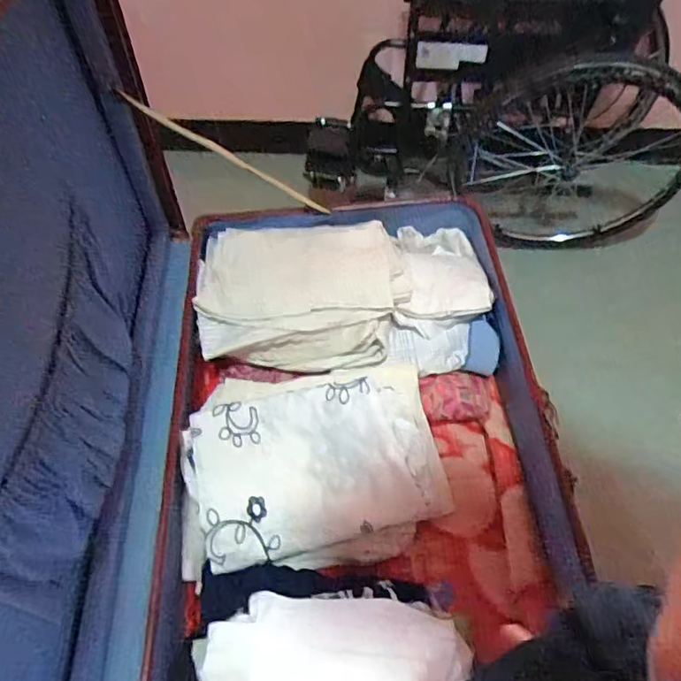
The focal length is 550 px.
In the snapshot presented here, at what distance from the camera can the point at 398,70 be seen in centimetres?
160.8

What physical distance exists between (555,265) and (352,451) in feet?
3.826

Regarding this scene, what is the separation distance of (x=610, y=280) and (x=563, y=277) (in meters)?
0.144

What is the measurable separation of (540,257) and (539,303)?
0.151 metres

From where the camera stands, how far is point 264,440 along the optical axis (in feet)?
2.175

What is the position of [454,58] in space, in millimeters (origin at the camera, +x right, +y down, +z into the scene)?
(251, -621, 1218)

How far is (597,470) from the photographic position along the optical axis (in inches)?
52.66

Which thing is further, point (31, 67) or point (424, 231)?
point (424, 231)

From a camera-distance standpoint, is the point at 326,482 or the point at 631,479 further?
the point at 631,479

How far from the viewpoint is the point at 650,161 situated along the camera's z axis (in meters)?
1.392

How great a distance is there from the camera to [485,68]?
1.253 metres

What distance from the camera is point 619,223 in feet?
4.924

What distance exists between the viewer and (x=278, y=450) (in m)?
0.655

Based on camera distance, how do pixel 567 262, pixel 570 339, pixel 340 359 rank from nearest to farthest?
pixel 340 359
pixel 567 262
pixel 570 339

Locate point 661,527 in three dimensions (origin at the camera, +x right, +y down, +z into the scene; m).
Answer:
(0.716, 0.418, 1.234)

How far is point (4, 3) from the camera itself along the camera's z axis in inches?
20.65

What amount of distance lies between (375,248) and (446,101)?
68.7 cm

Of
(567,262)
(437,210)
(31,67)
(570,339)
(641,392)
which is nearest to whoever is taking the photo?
(31,67)

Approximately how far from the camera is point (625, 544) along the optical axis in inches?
48.33

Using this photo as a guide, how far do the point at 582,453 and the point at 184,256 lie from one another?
107.9cm

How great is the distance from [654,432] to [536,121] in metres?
0.828

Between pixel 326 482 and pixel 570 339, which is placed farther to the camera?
pixel 570 339

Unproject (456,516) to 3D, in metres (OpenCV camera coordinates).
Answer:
(0.144, 0.218, 0.685)
